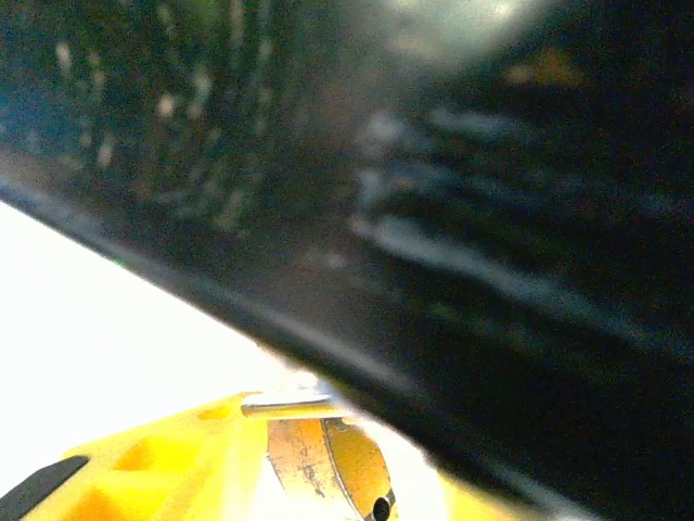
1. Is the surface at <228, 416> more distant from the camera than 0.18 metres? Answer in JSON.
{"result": false}
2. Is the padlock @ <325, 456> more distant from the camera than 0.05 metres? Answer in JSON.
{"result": true}
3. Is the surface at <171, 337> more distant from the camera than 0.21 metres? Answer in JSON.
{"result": false}
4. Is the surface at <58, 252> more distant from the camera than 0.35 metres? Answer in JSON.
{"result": false}
